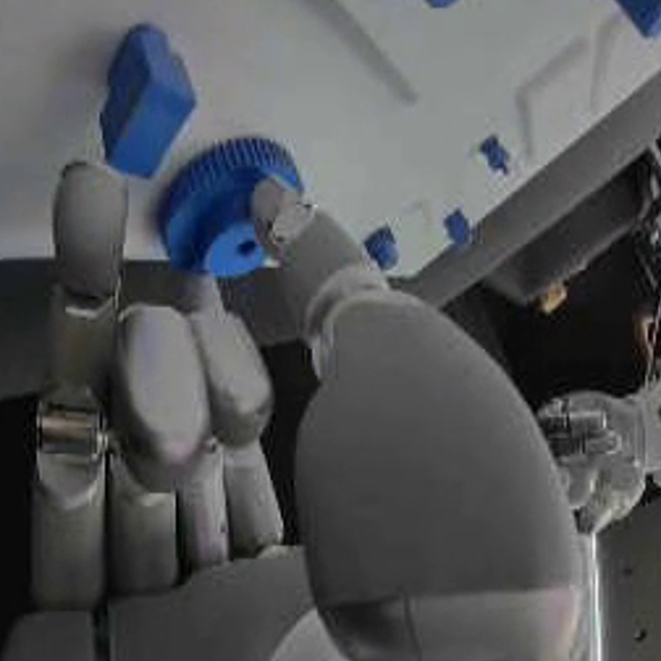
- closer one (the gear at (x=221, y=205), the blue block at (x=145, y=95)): blue block
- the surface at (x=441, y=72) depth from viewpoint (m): 0.123
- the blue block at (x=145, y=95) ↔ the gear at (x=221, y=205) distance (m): 0.063
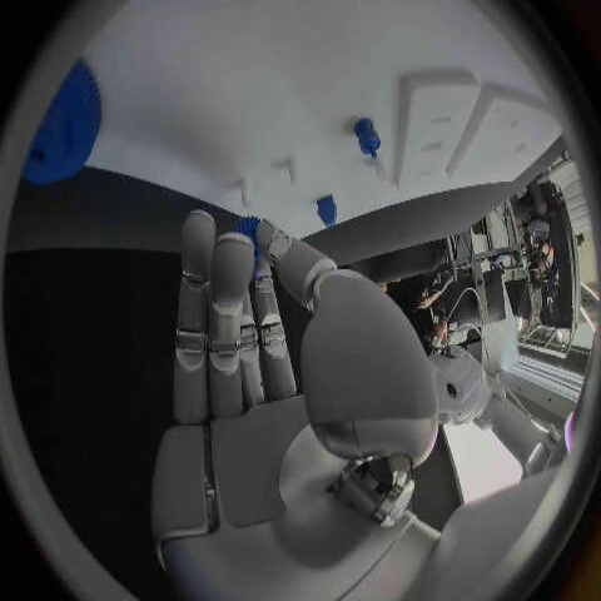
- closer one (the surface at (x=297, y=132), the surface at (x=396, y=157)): surface at (x=297, y=132)
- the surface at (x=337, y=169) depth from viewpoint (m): 0.125
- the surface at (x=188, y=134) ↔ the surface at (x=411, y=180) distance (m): 0.196
